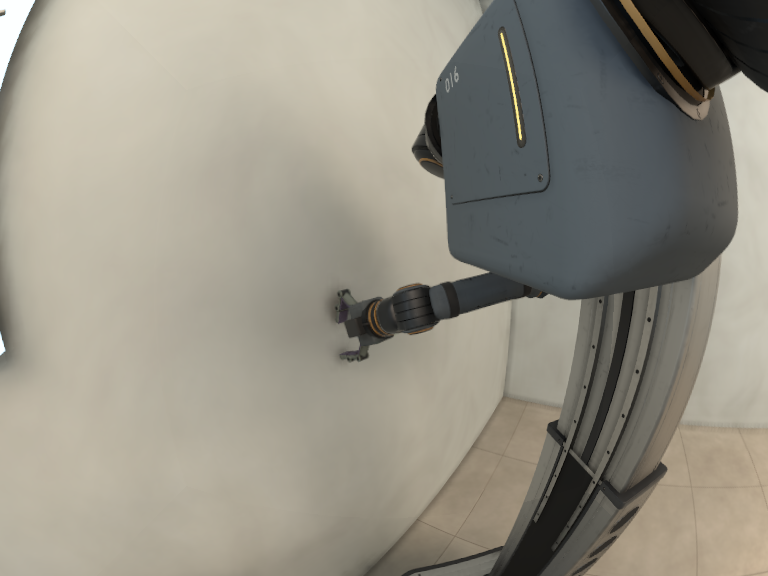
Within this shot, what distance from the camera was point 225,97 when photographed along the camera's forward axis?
344 mm

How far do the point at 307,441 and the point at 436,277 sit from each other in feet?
2.001

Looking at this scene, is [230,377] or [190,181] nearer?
[190,181]

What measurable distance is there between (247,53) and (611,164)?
21.50 inches

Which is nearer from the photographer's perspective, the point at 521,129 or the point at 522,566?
the point at 521,129

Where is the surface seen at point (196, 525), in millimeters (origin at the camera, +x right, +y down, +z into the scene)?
(-340, 430, 327)

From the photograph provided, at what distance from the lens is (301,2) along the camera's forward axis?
39.5 cm

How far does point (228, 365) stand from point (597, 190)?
1.596 feet

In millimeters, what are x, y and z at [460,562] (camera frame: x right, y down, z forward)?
(247, 888, 627)

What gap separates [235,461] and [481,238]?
0.521 m

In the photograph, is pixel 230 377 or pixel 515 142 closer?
pixel 515 142

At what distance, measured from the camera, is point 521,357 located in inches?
71.56

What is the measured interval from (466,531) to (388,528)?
0.384 m

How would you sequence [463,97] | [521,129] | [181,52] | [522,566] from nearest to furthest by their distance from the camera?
[521,129]
[463,97]
[181,52]
[522,566]

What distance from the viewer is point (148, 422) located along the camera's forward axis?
0.294 m

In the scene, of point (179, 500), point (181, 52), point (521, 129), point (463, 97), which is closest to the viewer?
point (521, 129)

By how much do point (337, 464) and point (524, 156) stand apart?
28.36 inches

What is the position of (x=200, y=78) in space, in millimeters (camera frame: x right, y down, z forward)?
(-279, -319, 302)

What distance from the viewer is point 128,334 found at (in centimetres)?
28.0

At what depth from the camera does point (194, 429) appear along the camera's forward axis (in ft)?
1.161

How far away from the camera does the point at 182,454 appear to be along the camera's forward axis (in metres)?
0.332

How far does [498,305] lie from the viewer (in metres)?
1.536

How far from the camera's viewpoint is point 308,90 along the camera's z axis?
46.5 cm
